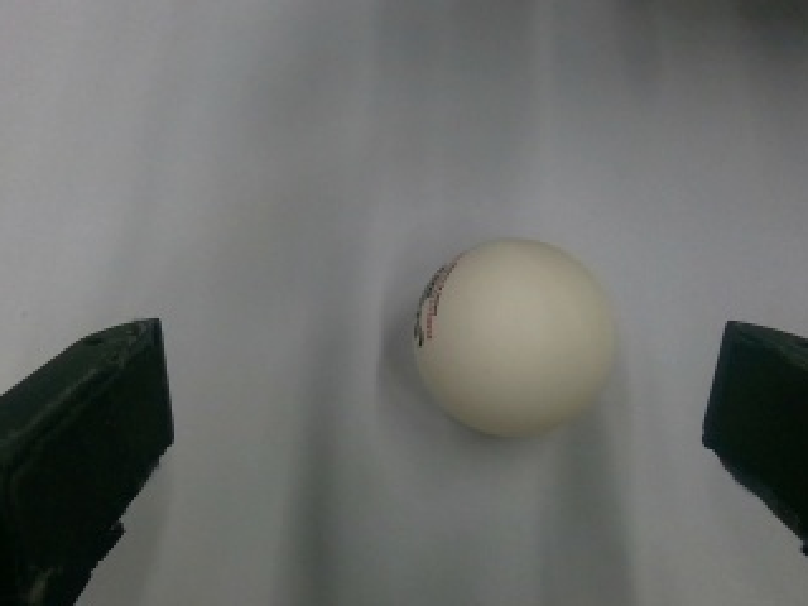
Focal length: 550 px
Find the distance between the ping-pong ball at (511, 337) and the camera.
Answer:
approximately 9.7 cm
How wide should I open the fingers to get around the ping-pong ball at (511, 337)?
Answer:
approximately 3.8 cm
